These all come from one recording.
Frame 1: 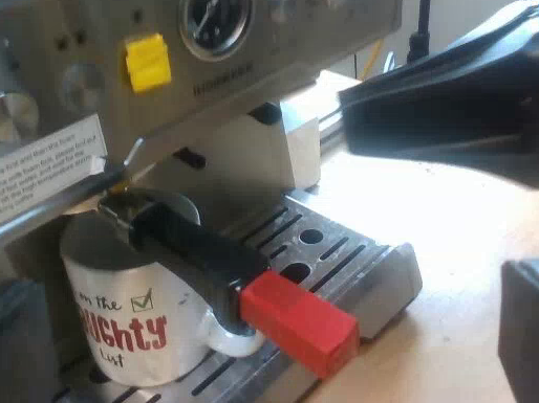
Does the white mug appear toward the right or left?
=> left
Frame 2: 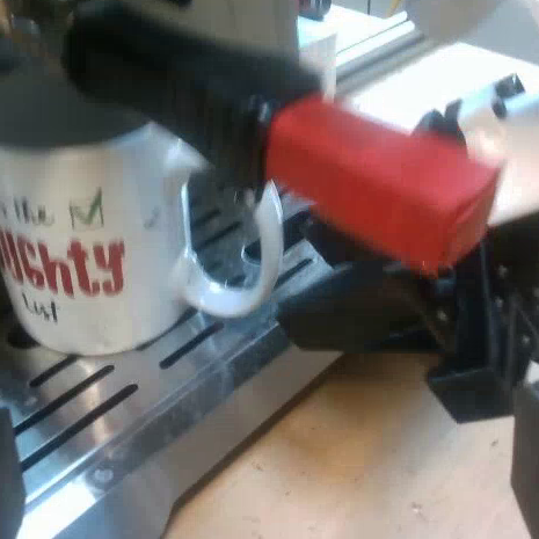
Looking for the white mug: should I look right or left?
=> left
